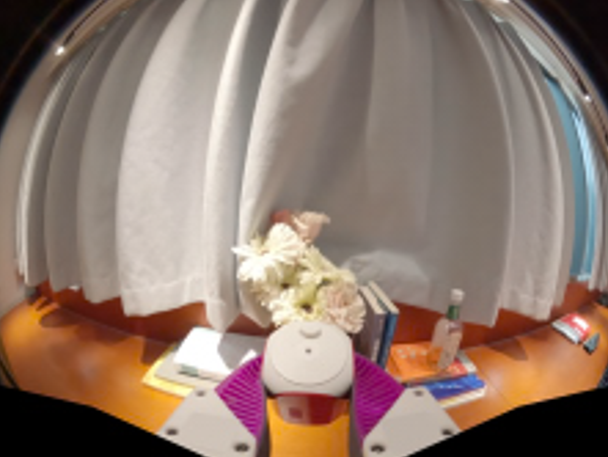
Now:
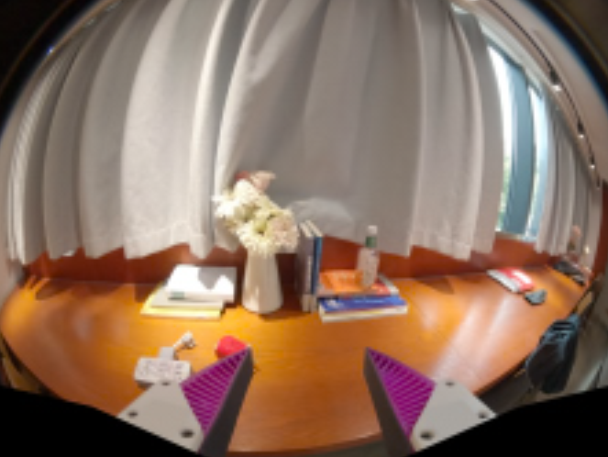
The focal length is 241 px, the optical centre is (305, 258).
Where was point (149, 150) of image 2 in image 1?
[155, 175]
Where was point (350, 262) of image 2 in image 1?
[422, 336]
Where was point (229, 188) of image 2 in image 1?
[261, 235]
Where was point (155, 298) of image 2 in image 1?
[161, 367]
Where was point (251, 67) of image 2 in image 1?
[291, 60]
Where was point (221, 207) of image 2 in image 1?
[247, 265]
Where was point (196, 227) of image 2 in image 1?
[212, 288]
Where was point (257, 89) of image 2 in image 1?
[299, 89]
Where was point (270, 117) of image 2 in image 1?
[320, 136]
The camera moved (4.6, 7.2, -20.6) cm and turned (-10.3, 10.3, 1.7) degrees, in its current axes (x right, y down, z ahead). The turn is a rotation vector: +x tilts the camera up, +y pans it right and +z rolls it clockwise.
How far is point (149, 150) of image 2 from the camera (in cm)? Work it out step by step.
Match in image 1: (155, 175)
Lens distortion: too large to triangulate
Depth ≈ 53.1 cm
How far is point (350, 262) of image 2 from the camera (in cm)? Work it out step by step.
Match in image 1: (422, 336)
Lens distortion: too large to triangulate
Depth ≈ 88.4 cm
